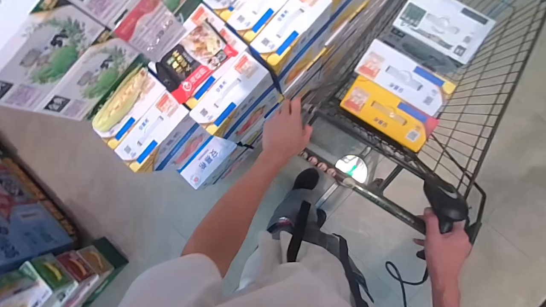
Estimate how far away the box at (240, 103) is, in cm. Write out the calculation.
Edge pixels: (266, 68), (209, 133)
True size: about 33.5 cm
Size in pixels = sqrt((266 - 209)^2 + (133 - 68)^2) = 86 px
Focal length: about 270 px
Depth = focal length * true size / size in pixels = 270 * 33.5 / 86 = 105.2 cm
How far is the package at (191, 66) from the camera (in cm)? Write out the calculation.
Edge pixels: (167, 89), (222, 37)
True size: about 24.9 cm
Size in pixels = sqrt((222 - 167)^2 + (89 - 37)^2) = 76 px
Depth = focal length * true size / size in pixels = 270 * 24.9 / 76 = 88.5 cm
